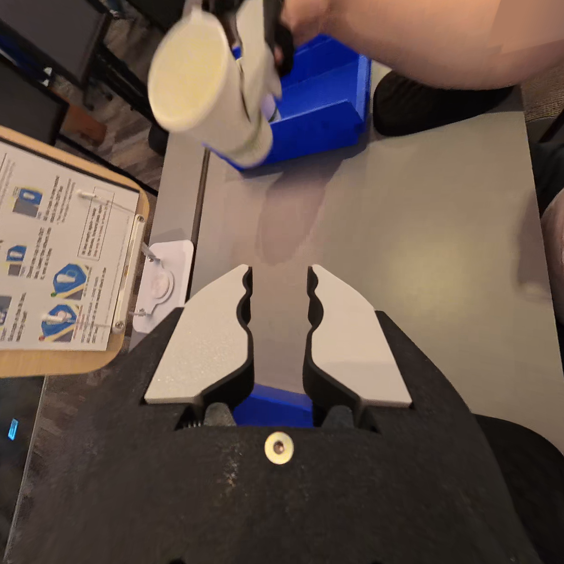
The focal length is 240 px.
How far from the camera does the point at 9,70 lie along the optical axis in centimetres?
72.1

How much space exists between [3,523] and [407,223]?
3.657m

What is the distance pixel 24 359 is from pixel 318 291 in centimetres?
44.5

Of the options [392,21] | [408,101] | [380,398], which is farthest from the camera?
[408,101]

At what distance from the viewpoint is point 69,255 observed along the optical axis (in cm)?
36.8

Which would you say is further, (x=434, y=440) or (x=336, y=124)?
(x=336, y=124)

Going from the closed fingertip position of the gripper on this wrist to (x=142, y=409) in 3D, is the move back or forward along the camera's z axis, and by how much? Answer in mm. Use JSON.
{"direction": "back", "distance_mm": 85}

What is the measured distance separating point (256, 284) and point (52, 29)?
878 mm

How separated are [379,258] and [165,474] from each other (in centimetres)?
37.4

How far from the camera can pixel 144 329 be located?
56.5 centimetres

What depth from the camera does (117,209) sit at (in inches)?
16.34

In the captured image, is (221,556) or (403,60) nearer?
(221,556)

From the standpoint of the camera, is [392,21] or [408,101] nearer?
[392,21]

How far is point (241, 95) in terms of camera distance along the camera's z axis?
21.4 centimetres

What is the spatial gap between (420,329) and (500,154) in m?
0.265

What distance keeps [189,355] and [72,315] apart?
413 mm

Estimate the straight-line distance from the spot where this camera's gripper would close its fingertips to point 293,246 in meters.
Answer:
0.302

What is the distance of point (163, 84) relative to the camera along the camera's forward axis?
0.707ft

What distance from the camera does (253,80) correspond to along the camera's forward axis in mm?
210

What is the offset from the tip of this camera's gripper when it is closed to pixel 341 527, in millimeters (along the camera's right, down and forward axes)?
(11, 49, -105)

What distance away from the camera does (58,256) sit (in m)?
0.359

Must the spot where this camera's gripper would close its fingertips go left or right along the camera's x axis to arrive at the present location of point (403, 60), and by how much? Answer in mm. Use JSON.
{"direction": "right", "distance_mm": 157}

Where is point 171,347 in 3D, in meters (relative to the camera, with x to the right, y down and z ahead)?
(-0.035, 0.021, 0.076)

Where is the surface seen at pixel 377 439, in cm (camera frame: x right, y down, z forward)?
(2.1, 3.4, 5.2)

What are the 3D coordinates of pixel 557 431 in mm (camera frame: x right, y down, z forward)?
(293, 159, 252)

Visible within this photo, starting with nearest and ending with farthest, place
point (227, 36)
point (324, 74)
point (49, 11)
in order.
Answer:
point (227, 36) → point (324, 74) → point (49, 11)

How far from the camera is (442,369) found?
0.306m
